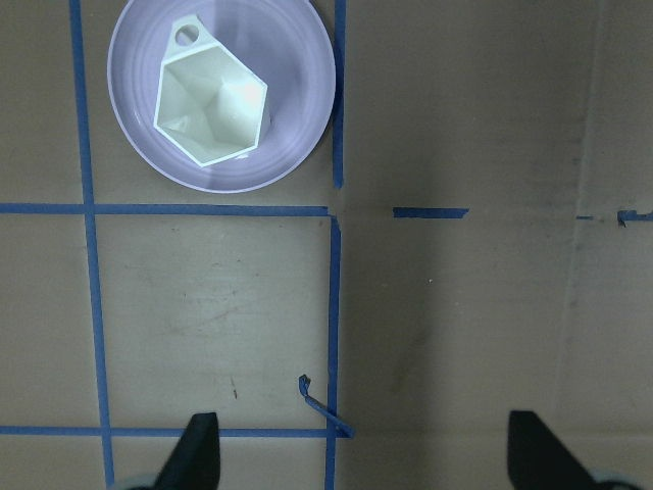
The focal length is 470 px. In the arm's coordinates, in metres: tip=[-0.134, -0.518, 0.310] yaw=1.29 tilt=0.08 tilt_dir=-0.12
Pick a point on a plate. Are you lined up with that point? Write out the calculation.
Plate: pixel (297, 123)
Spot straight below the gripper: (337, 246)
Error right in the picture ≈ -0.037 m
Error up in the picture ≈ 0.120 m
Picture right, in the arm's axes = (cos(yaw), sin(yaw)) = (cos(1.29), sin(1.29)) = (0.277, 0.961)
Picture up, in the arm's axes = (-sin(yaw), cos(yaw)) = (-0.961, 0.277)
Move = error right × picture right + error up × picture up = -0.037 × (0.277, 0.961) + 0.120 × (-0.961, 0.277) = (-0.126, -0.002) m
New position = tip + move = (-0.134, -0.518) + (-0.126, -0.002) = (-0.260, -0.520) m
Length of the move = √((-0.126)² + (-0.002)²) = 0.126 m
Lined up (within 0.02 m)? 0.126 ≥ 0.02, so no
